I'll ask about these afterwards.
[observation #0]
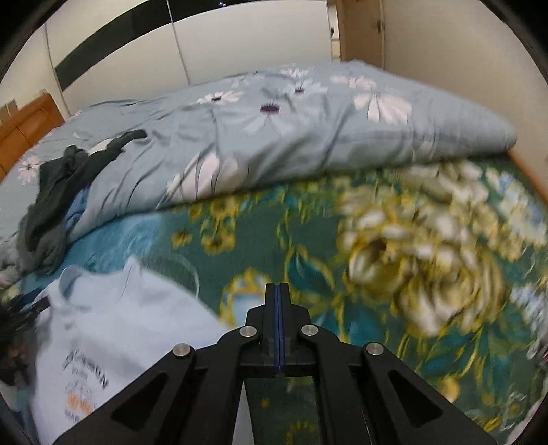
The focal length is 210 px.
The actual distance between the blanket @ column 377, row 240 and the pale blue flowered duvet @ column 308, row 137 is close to fifteen centimetres.
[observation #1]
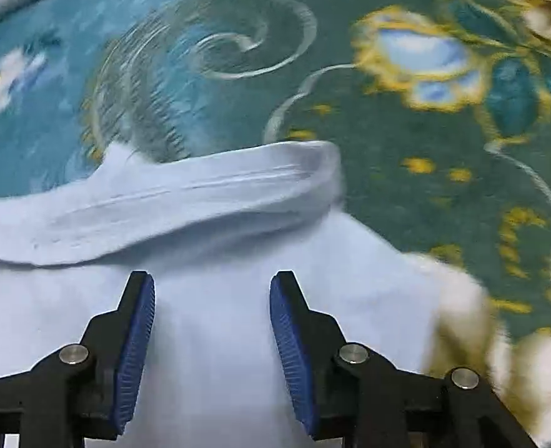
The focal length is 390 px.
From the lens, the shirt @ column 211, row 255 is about fifteen centimetres away.
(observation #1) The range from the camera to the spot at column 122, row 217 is fifteen centimetres.
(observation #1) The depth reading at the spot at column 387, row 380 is eight centimetres.
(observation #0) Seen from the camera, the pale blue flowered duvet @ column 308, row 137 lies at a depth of twenty-four centimetres.
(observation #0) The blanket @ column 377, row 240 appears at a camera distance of twenty centimetres.
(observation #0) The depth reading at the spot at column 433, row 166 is twenty-six centimetres.
